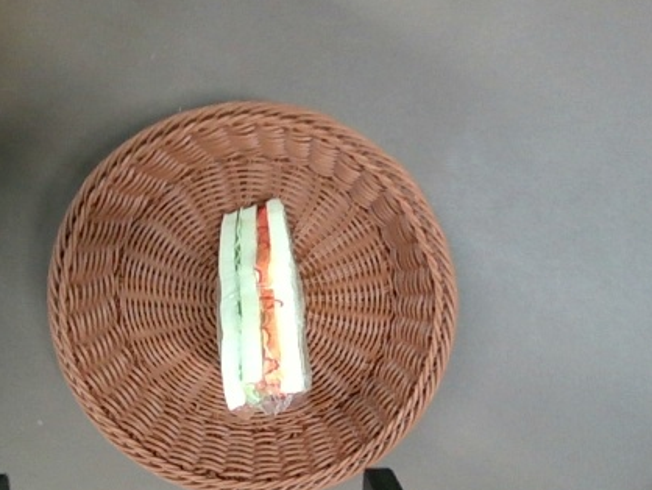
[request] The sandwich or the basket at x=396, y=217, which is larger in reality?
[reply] basket
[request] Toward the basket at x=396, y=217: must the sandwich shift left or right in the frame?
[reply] right
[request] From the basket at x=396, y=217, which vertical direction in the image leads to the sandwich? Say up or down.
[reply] down
